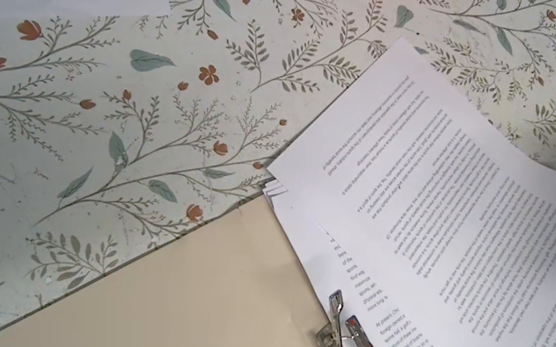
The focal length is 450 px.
**Pixel (227, 87) vs pixel (461, 13): is the first one nearer the camera?**
Yep.

**Can you tell me whether pixel (84, 147) or pixel (544, 219) is closer to the camera?**
Pixel (84, 147).

**For pixel (334, 114) and pixel (235, 213), which is farther from the camera?**
Pixel (334, 114).

**Work out how far pixel (154, 83) is from the camera's viewpoint.**
36.4 centimeters.

**I'd like to know the distance between pixel (154, 83) and pixel (84, 147).**
7.1 centimeters.

**Please compute the straight-line distance between pixel (227, 87) and pixel (461, 13).**
28.5 centimeters.

